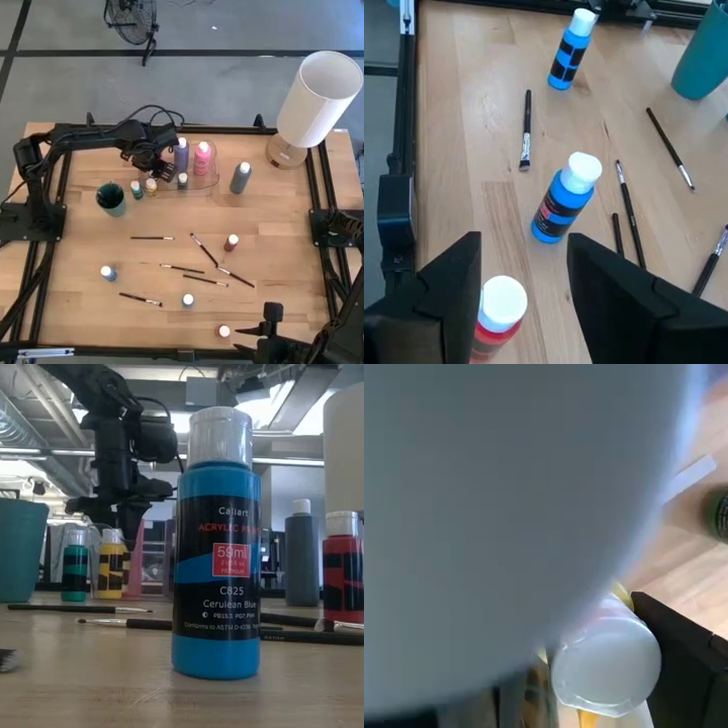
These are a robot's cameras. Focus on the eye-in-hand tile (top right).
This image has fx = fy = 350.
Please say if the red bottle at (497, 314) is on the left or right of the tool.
Horizontally, the red bottle at (497, 314) is offset from the gripper to the left.

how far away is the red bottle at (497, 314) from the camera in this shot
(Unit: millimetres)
The distance between the lens and the red bottle at (497, 314) is 184 mm.

